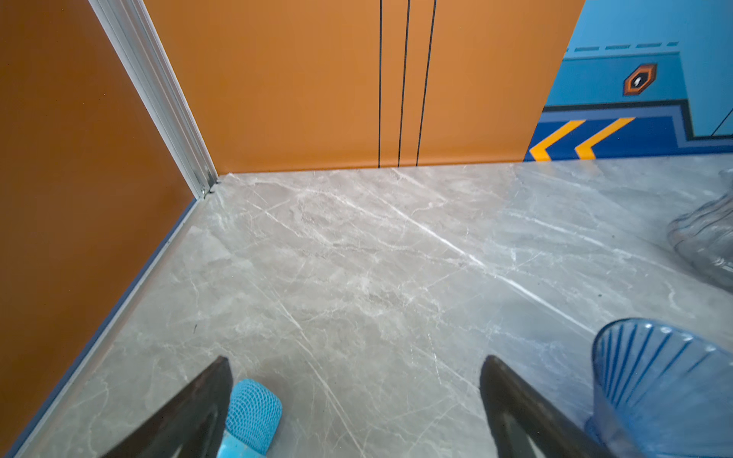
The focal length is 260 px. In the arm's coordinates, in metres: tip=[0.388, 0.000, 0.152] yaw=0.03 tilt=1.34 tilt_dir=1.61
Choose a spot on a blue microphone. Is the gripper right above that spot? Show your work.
Blue microphone: at (254, 412)
Spot straight below the gripper: below the picture
Gap right in the picture ~ -0.071 m
Gap up in the picture ~ 0.017 m
Picture right, in the arm's axes = (cos(yaw), sin(yaw)) = (cos(0.03), sin(0.03)) = (1.000, 0.030)
Picture up, in the arm's axes = (-sin(yaw), cos(yaw)) = (-0.030, 1.000)
Move = gap right * picture right + gap up * picture up = -0.071 * (1.000, 0.030) + 0.017 * (-0.030, 1.000) = (-0.072, 0.015) m
Goal = tip + move = (0.388, 0.000) + (-0.072, 0.015) = (0.316, 0.015) m
Length of the move = sqrt((-0.072)**2 + 0.015**2) = 0.074 m
Lined up (within 0.02 m)? 0.074 >= 0.02, so no
